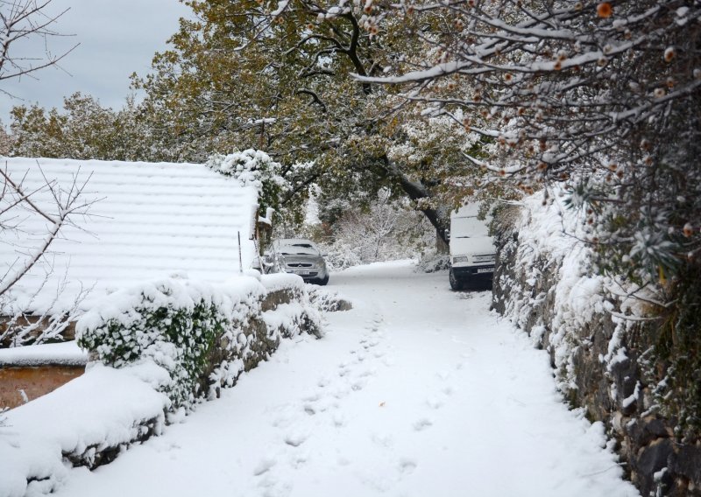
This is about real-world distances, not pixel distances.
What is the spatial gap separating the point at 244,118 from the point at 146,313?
9.60 metres

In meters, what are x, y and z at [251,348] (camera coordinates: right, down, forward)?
(-1.38, 1.40, 6.36)

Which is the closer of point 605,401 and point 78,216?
point 605,401

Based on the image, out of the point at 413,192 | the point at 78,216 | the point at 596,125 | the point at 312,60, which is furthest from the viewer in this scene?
the point at 413,192

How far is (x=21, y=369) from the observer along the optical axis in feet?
18.7

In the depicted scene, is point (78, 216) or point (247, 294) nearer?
point (247, 294)

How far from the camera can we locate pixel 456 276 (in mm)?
13297

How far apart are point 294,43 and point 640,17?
509 inches

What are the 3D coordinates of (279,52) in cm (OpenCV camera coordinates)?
(-208, -571, 1334)

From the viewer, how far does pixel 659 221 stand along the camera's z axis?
2133 mm

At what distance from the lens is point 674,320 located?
2883mm

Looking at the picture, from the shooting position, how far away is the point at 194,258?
743 cm

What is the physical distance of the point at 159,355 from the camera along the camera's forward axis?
4445 mm

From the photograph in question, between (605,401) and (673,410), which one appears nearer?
(673,410)

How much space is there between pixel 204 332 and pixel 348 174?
11.9 m

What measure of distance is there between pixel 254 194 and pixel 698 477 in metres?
7.70

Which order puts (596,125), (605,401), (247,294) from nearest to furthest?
(596,125), (605,401), (247,294)

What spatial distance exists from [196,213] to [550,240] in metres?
6.03

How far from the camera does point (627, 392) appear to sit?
11.6ft

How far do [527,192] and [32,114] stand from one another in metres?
26.0

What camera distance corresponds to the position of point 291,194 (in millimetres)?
16641

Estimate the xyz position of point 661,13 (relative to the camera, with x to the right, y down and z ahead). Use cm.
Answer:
(134, -101, 197)

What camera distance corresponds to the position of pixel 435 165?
11.0 metres
